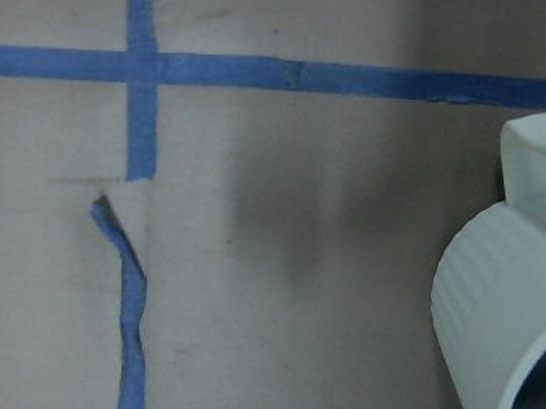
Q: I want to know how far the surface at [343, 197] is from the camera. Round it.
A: Looks like 9 inches.
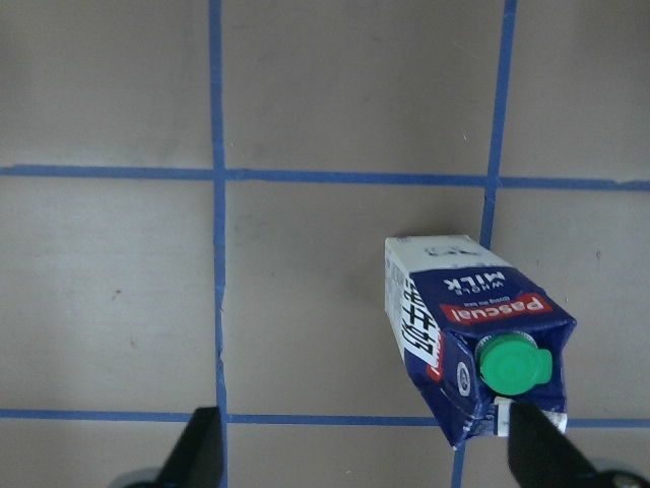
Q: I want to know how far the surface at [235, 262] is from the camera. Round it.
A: Looks like 17 inches.
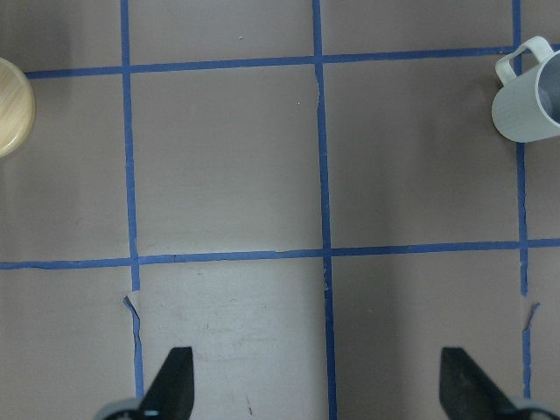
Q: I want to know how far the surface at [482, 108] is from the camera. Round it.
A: Looks like 19 inches.
